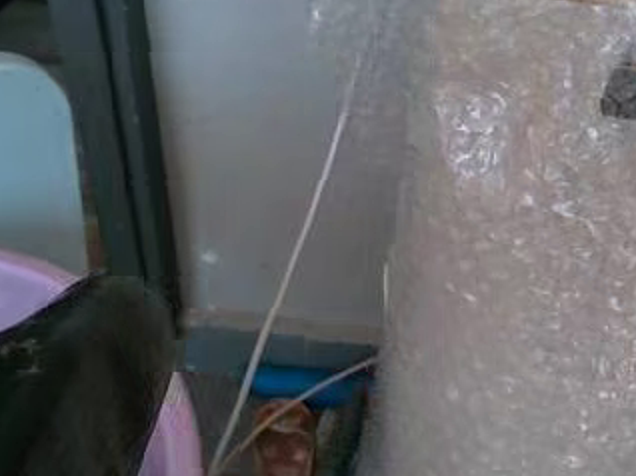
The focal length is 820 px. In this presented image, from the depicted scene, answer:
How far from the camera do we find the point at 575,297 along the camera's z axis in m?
0.26

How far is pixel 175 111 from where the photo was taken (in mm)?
949

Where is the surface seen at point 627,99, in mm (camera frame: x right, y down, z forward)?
(90, -40, 233)

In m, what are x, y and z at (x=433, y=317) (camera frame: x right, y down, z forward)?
(0.043, 0.030, 0.300)

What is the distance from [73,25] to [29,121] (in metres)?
0.38

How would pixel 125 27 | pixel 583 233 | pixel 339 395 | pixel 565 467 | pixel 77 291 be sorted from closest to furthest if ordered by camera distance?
pixel 77 291 < pixel 583 233 < pixel 565 467 < pixel 125 27 < pixel 339 395

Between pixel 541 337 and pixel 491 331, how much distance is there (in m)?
0.02

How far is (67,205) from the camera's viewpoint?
0.55 m

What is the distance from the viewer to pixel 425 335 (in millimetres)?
306

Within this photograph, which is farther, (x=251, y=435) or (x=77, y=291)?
(x=251, y=435)

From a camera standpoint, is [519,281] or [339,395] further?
[339,395]

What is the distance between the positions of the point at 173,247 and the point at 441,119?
0.80 m

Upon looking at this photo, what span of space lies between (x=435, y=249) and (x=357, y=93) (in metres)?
0.06

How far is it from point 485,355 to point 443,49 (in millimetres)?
111

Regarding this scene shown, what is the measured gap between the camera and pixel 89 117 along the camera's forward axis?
36.14 inches

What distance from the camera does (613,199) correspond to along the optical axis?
24.6 cm

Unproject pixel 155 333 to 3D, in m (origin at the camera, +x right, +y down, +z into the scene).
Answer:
(-0.020, 0.012, 0.102)

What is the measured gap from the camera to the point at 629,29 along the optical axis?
22.5cm

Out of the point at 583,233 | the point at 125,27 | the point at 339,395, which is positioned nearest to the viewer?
the point at 583,233

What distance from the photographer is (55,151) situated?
535 millimetres

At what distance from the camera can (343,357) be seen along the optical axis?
3.347ft

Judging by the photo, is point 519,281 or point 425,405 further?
point 425,405

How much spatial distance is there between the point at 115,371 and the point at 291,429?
93.0cm
